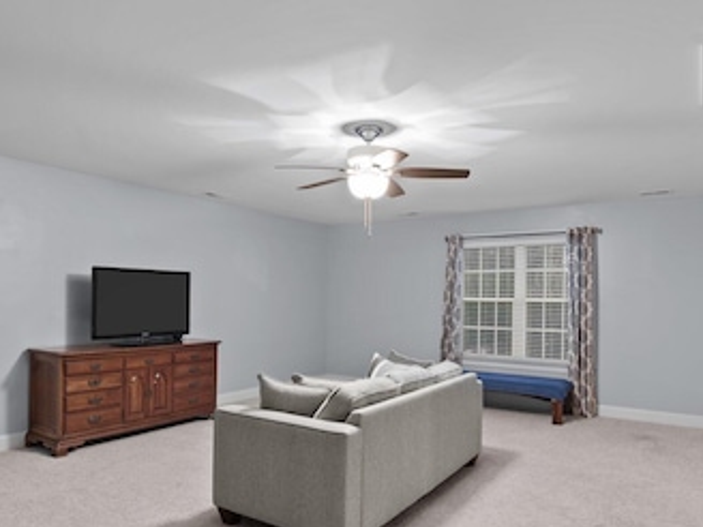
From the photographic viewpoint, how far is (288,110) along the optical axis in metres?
3.28

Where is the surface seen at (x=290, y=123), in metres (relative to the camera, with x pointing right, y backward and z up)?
(-0.38, -3.51, 0.84)

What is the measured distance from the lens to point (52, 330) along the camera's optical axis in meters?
4.83

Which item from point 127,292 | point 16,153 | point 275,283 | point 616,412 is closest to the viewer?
point 16,153

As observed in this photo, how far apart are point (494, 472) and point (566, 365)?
106 inches

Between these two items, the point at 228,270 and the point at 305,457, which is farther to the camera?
the point at 228,270

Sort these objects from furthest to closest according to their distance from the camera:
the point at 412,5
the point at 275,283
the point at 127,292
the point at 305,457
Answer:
the point at 275,283 > the point at 127,292 > the point at 305,457 > the point at 412,5

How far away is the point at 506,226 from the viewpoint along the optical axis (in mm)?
6957

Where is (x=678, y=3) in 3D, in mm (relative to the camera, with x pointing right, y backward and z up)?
(1156, -2164, 916)

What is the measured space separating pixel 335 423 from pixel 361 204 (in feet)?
12.8

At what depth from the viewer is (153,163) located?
464 centimetres

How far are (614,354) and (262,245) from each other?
4215mm

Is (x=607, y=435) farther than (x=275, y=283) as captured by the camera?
No

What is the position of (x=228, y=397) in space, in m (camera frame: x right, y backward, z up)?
(-1.46, -6.54, -1.59)

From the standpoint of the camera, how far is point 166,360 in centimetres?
520

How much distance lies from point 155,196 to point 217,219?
2.88ft

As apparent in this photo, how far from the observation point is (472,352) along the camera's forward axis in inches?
285

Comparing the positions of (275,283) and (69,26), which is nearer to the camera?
(69,26)

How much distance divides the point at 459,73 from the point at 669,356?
4.59 meters

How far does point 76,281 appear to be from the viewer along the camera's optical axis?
502cm

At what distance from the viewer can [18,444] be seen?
4.46 metres

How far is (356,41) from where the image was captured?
246 cm

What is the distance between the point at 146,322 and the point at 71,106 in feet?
8.41
